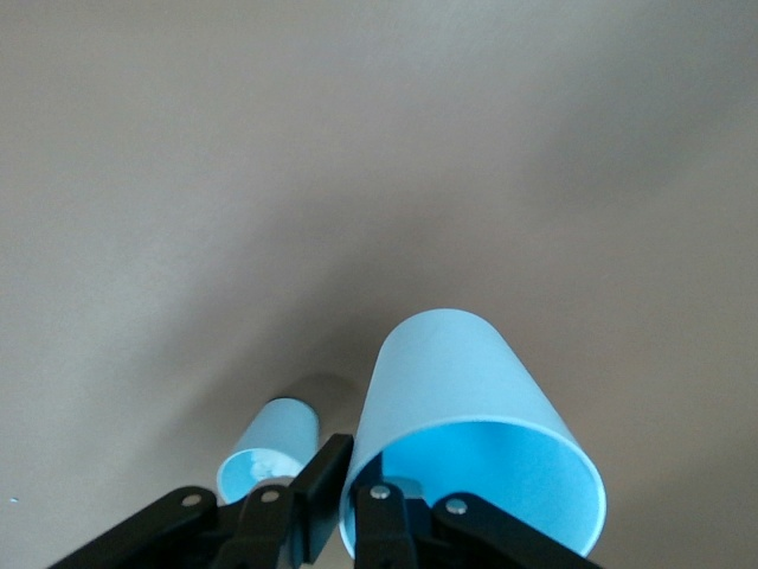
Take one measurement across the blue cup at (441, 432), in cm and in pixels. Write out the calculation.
Actual size ≈ 6.4 cm
Endpoints: (357, 432), (570, 432)
Size in the image = 570 - 357 = 213 px
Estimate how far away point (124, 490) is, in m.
0.477
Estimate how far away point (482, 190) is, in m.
0.343
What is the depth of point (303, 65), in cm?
31.6
